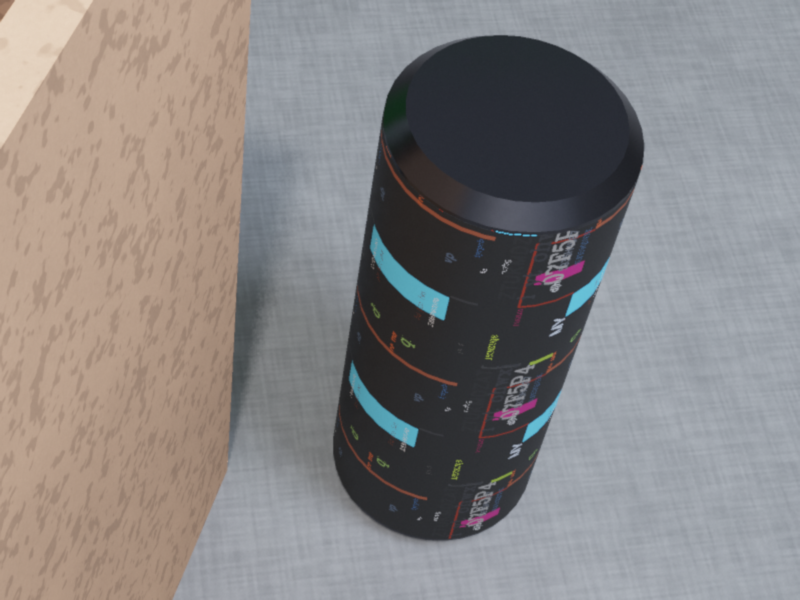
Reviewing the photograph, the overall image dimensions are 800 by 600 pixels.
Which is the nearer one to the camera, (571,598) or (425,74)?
(425,74)

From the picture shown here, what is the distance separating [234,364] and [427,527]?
2.93 inches

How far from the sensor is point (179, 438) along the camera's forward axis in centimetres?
33.0

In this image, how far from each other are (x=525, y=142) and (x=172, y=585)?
0.147 meters

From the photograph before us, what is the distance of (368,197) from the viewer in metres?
0.467

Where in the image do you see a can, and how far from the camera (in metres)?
(477, 276), 0.308 metres

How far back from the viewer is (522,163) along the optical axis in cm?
30.1

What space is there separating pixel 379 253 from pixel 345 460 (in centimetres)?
8.5

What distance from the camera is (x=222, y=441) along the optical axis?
0.385 metres

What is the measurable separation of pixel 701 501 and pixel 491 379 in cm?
10.8

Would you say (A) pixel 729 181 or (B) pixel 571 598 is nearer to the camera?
(B) pixel 571 598

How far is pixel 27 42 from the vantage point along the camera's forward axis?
0.613 feet

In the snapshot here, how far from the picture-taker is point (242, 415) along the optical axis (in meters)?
0.417

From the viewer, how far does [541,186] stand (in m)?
0.298

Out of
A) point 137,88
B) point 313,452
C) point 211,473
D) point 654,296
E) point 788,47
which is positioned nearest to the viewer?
point 137,88

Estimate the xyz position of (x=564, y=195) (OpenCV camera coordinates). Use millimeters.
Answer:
(31, -20, 297)

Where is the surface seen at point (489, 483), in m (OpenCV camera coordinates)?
(0.022, 0.044, 0.377)

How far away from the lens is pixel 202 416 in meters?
0.349
